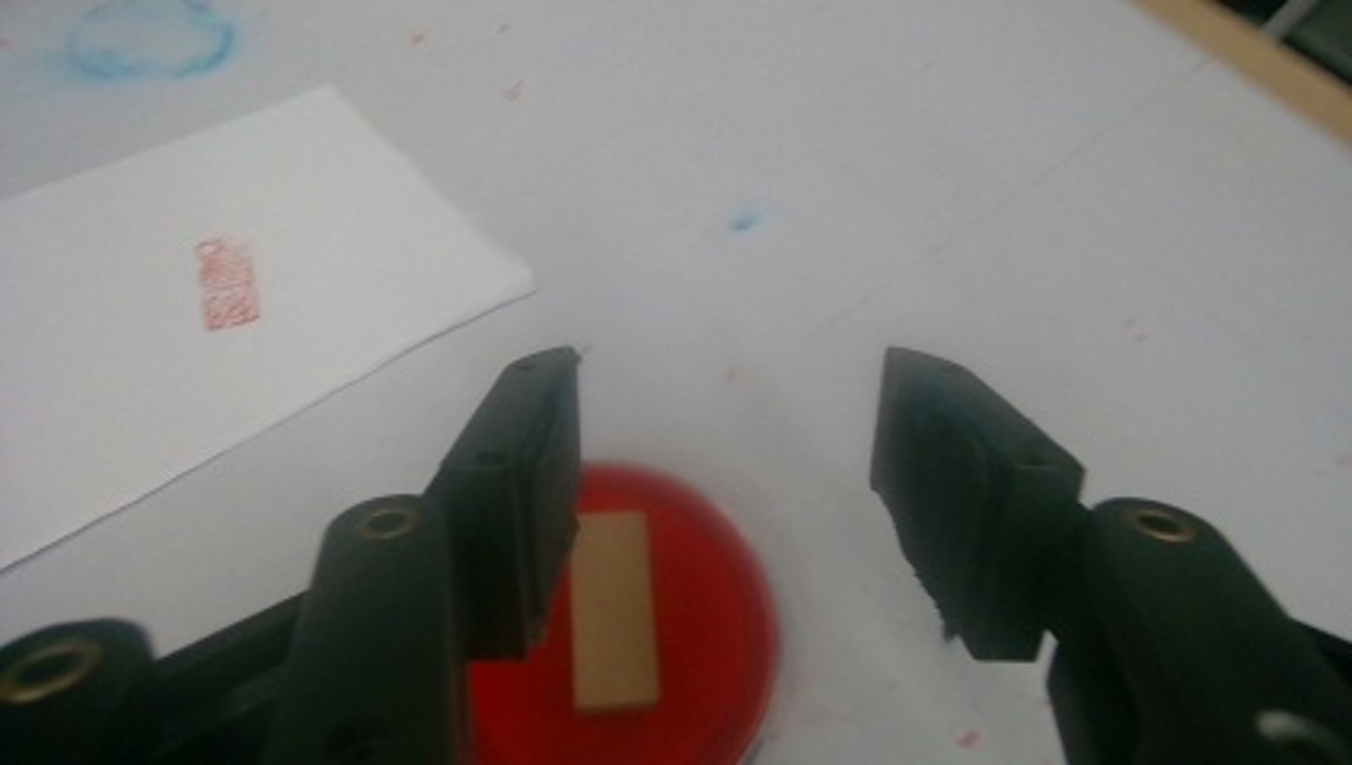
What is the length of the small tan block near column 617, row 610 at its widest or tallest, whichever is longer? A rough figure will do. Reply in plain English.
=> The maximum extent of the small tan block near column 617, row 610 is roughly 4 cm.
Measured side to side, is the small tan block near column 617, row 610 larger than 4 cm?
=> no
